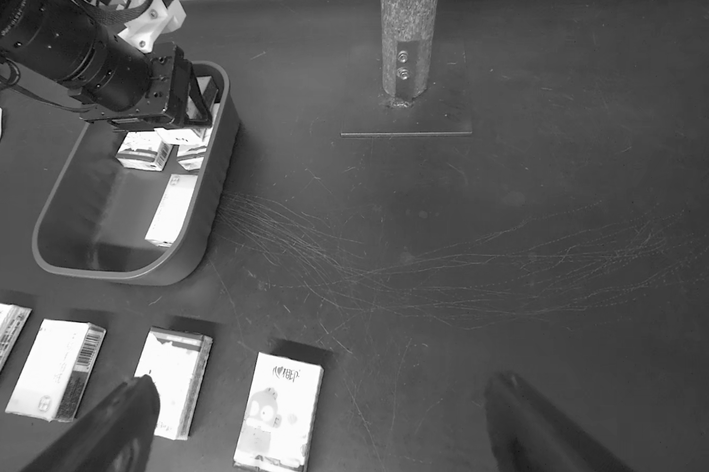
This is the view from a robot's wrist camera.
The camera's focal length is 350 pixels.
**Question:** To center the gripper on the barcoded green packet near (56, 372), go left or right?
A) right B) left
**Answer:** B)

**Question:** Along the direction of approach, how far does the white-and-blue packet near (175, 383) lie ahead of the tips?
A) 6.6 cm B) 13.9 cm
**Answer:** B)

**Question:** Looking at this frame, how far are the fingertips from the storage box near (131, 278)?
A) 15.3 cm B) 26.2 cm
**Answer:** B)

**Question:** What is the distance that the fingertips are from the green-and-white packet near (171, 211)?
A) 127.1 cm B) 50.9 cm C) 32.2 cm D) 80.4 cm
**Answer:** C)

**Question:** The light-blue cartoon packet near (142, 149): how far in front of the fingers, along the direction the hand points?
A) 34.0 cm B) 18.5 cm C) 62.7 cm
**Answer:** A)

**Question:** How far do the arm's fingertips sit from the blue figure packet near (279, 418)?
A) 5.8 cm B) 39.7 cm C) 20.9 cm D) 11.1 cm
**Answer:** C)

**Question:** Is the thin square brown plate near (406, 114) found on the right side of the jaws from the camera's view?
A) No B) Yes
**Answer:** B)

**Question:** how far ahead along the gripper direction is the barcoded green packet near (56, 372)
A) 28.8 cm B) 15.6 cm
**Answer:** B)

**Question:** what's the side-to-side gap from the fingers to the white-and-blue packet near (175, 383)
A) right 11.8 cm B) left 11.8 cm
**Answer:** B)

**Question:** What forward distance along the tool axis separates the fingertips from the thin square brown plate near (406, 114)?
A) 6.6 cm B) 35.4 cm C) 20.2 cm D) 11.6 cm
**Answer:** B)

